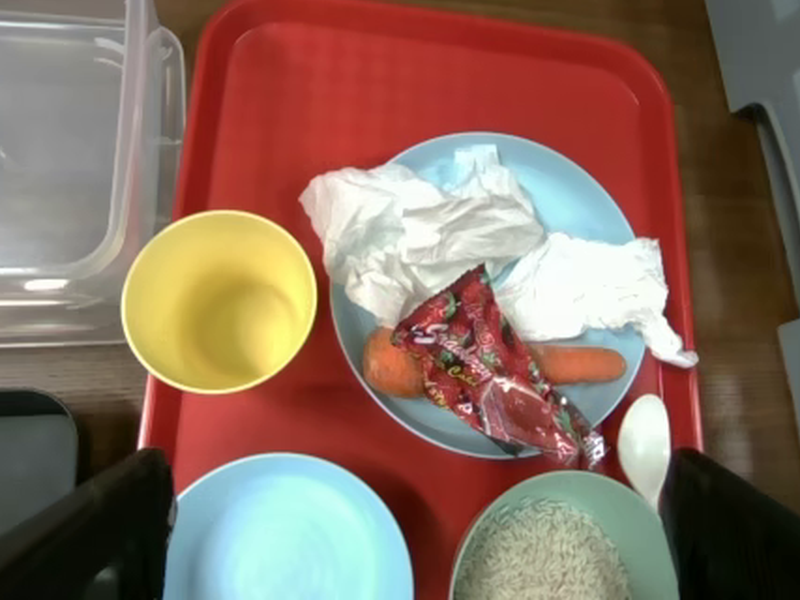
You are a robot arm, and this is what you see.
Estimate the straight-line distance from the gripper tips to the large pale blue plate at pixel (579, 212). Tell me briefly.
Approximately 11.7 inches.
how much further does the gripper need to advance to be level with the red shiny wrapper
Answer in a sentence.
The red shiny wrapper is 7.0 inches ahead.
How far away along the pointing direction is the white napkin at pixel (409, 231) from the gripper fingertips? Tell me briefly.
The white napkin at pixel (409, 231): 8.4 inches.
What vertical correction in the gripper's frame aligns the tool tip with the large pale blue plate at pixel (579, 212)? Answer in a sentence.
The gripper should go 2.4 inches down.
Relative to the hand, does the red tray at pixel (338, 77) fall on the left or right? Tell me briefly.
Left, I think.
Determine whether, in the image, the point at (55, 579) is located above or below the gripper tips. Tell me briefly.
In the image, the point at (55, 579) is below the gripper tips.
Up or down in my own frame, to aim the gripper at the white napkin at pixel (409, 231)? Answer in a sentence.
You'd move down.
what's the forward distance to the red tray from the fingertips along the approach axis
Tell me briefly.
12.5 inches in the pointing direction.
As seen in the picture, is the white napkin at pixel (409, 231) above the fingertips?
Yes.
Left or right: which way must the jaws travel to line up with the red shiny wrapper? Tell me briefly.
My answer: right.
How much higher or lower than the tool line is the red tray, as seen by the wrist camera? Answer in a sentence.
The red tray is 0.4 inches up.
